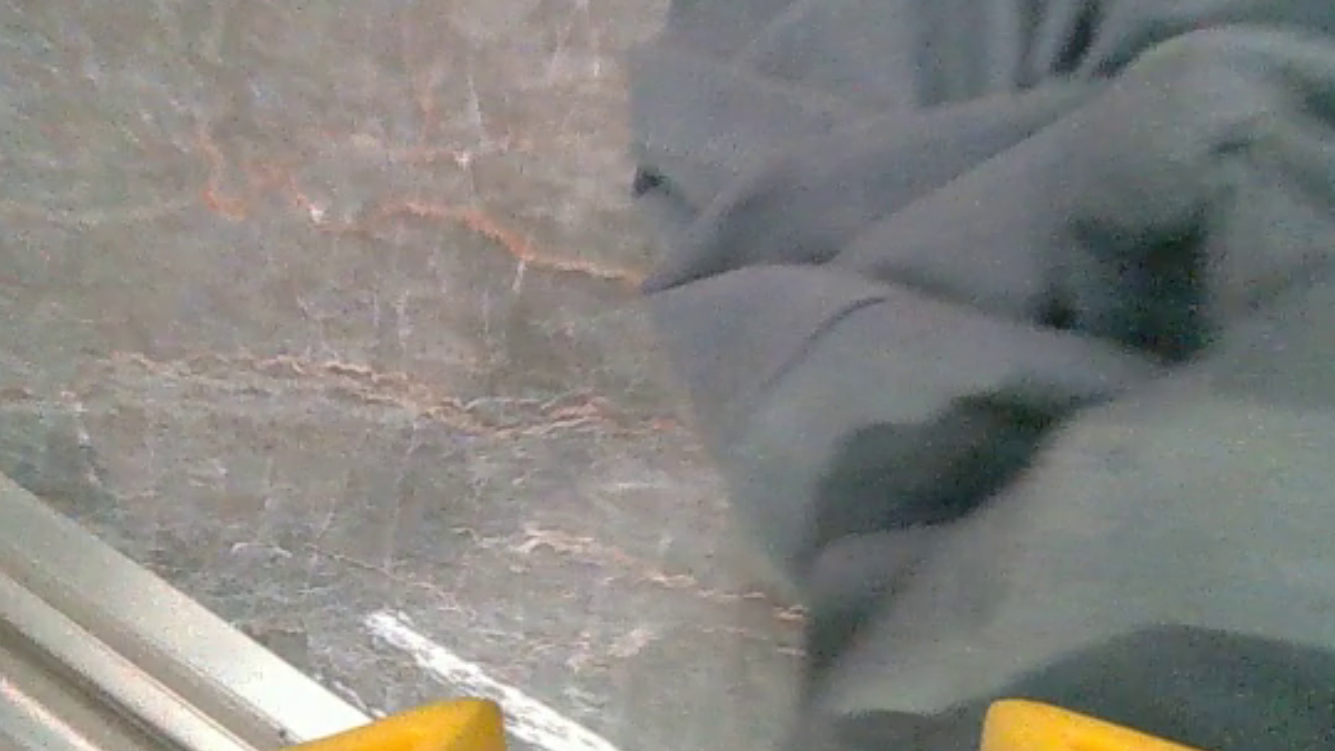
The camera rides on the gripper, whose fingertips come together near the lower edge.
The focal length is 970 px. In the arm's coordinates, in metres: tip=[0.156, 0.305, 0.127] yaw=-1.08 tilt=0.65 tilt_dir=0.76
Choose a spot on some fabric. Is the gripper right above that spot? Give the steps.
Fabric: pixel (1083, 127)
Spot straight below the gripper: (810, 680)
Error right in the picture ≈ 0.042 m
Error up in the picture ≈ 0.082 m
Picture right, in the arm's axes = (cos(yaw), sin(yaw)) = (cos(-1.08), sin(-1.08)) = (0.471, -0.882)
Picture up, in the arm's axes = (-sin(yaw), cos(yaw)) = (0.882, 0.471)
Move = error right × picture right + error up × picture up = 0.042 × (0.471, -0.882) + 0.082 × (0.882, 0.471) = (0.092, 0.002) m
Target = tip + move = (0.156, 0.305) + (0.092, 0.002) = (0.248, 0.307) m
Length of the move = √(0.092² + 0.002²) = 0.092 m
Lined up (within 0.02 m)? 0.092 ≥ 0.02, so no
